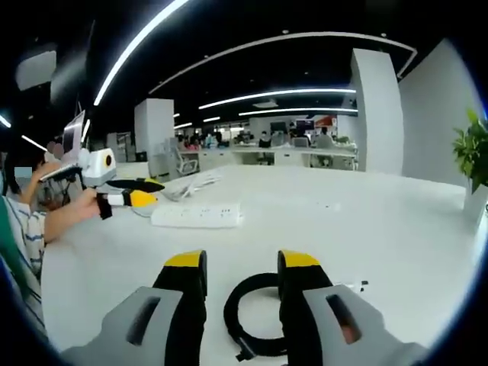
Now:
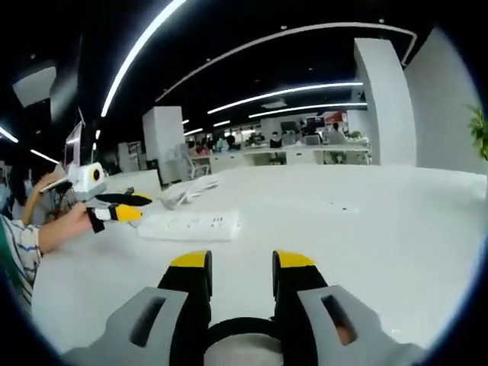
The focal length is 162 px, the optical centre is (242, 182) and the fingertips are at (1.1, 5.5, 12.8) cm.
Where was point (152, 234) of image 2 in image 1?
[164, 222]
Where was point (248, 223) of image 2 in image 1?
[248, 215]
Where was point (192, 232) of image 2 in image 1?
[204, 221]
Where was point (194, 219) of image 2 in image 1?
[205, 210]
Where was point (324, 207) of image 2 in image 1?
[314, 206]
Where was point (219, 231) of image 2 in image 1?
[227, 220]
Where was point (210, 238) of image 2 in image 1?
[219, 226]
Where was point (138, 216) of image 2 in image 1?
[153, 201]
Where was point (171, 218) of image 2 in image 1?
[182, 208]
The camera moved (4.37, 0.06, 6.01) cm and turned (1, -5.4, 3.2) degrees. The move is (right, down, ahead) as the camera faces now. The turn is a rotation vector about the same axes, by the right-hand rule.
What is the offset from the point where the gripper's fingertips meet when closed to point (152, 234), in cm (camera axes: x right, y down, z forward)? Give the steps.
Same point in image 1: (164, 222)
Lens distortion: too large to triangulate
Depth by eye ≈ 27.1 cm
Right of the camera ≈ -17.8 cm
Down from the camera ≈ 10.3 cm
Offset = (right, down, depth) − fingertips = (-17.8, 10.3, 27.1) − (1.1, 5.5, 12.8) = (-18.9, 4.8, 14.3) cm
Is that point where the fingertips would close? no
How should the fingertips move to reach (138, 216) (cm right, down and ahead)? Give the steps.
Same point in image 1: (153, 201)
Lens distortion: too large to triangulate
Depth by eye ≈ 23.3 cm
Right of the camera ≈ -18.0 cm
Down from the camera ≈ 5.8 cm
Offset = (right, down, depth) − fingertips = (-18.0, 5.8, 23.3) − (1.1, 5.5, 12.8) = (-19.1, 0.3, 10.5) cm
Is that point where the fingertips would close? no
